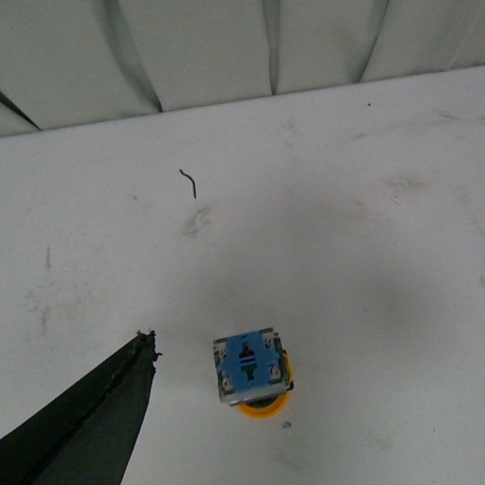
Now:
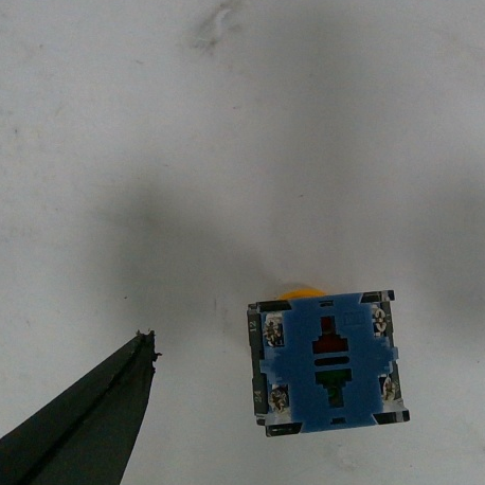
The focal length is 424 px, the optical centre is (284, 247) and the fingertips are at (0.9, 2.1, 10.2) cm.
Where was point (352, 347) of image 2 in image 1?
[256, 353]
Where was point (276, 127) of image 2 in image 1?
[235, 271]
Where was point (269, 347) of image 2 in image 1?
[221, 359]
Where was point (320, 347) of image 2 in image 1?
[242, 355]
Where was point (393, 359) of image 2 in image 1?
[275, 356]
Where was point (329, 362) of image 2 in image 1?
[247, 361]
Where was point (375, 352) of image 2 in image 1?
[266, 354]
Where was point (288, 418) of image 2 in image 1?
[230, 387]
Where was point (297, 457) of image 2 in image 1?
[261, 463]
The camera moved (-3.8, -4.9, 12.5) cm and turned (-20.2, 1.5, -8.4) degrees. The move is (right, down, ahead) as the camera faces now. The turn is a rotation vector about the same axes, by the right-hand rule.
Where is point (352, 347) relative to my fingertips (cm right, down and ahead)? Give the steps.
Match in image 1: (256, 353)
Lens distortion: small
Without the rotation = (256, 353) rotated by (20.2, -1.5, 8.4) degrees = (242, 196)
Parallax in y = 196 - 347 = -151 px
Pixels from centre = 196 - 247 = -51 px
Depth = (focal length * move down - pixels from centre * move ahead) / parallax = (424 * (-4.9) - (-51) * 12.5) / (-151) = (-2077.6 - (-637.5)) / (-151) = -1440.1 / (-151) = 9.5 cm
Right of the camera = (x - centre x) * depth / focal length = (352 - 284) * 9.5 / 424 = 1.5 cm
Down from the camera = (y - centre y) * depth / focal length = (347 - 247) * 9.5 / 424 = 2.2 cm
Offset = (right, down, depth) - fingertips = (1.5, 2.2, 9.5) - (0.9, 2.1, 10.2) = (0.6, 0.1, -0.7) cm
If I closed now, would that point be between the fingertips? yes
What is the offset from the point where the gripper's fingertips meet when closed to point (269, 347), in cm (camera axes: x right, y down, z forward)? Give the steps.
Match in image 1: (221, 359)
Lens distortion: small
Without the rotation = (221, 359) rotated by (20.2, -1.5, 8.4) degrees = (207, 197)
Parallax in y = 197 - 347 = -150 px
Pixels from centre = 197 - 247 = -50 px
Depth = (focal length * move down - pixels from centre * move ahead) / parallax = (424 * (-4.9) - (-50) * 12.5) / (-150) = (-2077.6 - (-625)) / (-150) = -1452.6 / (-150) = 9.7 cm
Right of the camera = (x - centre x) * depth / focal length = (269 - 284) * 9.7 / 424 = -0.3 cm
Down from the camera = (y - centre y) * depth / focal length = (347 - 247) * 9.7 / 424 = 2.3 cm
Offset = (right, down, depth) - fingertips = (-0.3, 2.3, 9.7) - (0.9, 2.1, 10.2) = (-1.2, 0.2, -0.5) cm
If I closed now, would that point be between the fingertips? yes
